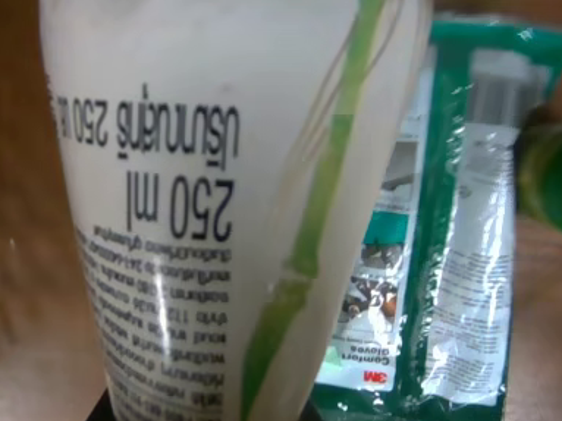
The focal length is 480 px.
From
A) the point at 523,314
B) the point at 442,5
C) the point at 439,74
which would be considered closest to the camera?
the point at 439,74

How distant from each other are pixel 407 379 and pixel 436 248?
0.099 m

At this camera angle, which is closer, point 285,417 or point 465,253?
point 285,417

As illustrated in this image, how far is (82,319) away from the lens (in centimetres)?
36.0

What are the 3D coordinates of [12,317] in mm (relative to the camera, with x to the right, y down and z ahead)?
(-214, 86, 356)

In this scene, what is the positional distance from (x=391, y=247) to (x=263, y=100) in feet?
0.973

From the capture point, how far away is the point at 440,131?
0.317 metres

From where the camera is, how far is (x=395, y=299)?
0.346m

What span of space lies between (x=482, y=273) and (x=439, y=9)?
0.182m

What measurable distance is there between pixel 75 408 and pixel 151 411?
1.210 ft

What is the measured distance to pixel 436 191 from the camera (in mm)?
325

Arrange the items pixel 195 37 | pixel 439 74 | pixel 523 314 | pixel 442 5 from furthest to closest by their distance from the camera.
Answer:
pixel 523 314 → pixel 442 5 → pixel 439 74 → pixel 195 37

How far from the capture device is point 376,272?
0.343 metres

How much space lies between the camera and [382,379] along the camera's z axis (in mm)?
359

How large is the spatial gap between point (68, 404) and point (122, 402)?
0.362 metres

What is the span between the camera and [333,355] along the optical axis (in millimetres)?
350

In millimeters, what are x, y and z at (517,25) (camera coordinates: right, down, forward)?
(150, -119, 324)

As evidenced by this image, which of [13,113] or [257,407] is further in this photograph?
[13,113]

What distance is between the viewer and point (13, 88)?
33.0 cm

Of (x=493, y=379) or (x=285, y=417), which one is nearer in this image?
(x=285, y=417)

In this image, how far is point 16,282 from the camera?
0.352m

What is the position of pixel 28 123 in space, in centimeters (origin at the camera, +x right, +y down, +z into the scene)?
(-19.1, -6.5, 33.4)

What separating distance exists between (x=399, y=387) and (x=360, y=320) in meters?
0.059
